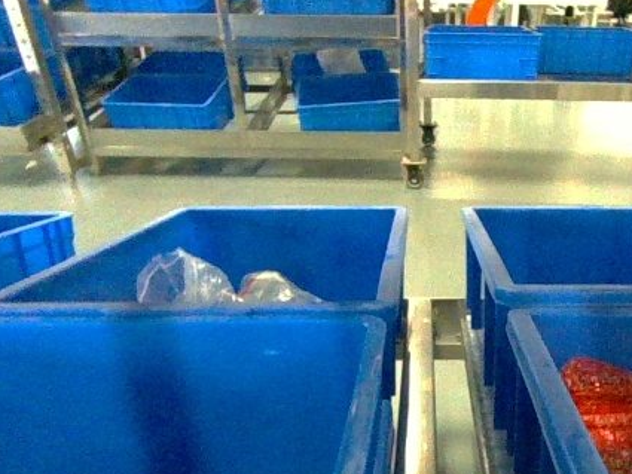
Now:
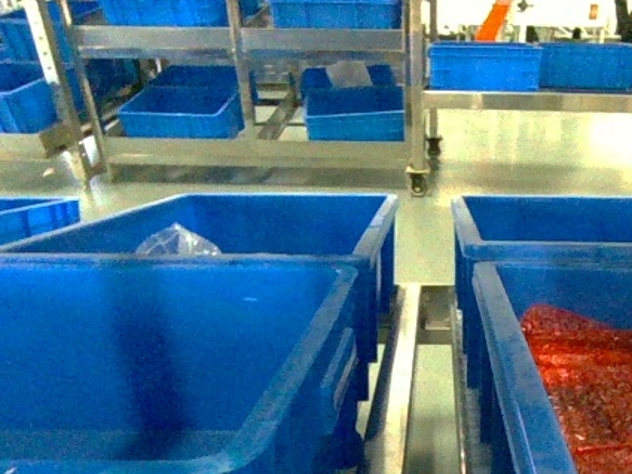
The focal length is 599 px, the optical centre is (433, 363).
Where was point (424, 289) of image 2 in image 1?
[434, 303]
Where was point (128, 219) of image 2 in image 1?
[128, 243]
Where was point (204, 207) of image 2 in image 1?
[205, 221]
